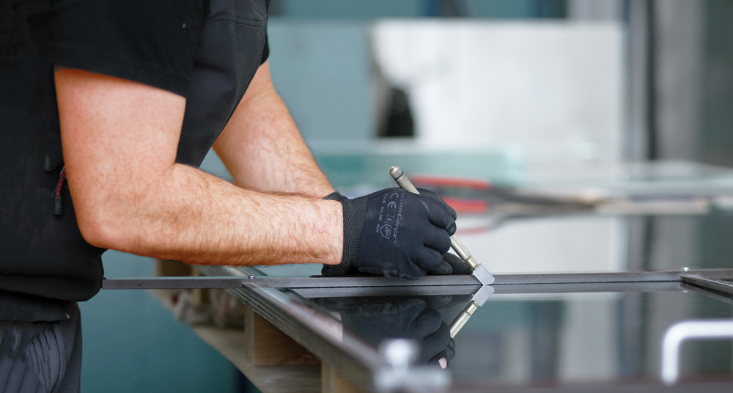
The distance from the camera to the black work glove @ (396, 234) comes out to thirty-nine inches.
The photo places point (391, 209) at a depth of forty inches.
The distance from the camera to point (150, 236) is thirty-six inches.
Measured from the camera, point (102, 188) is thirty-five inches away.
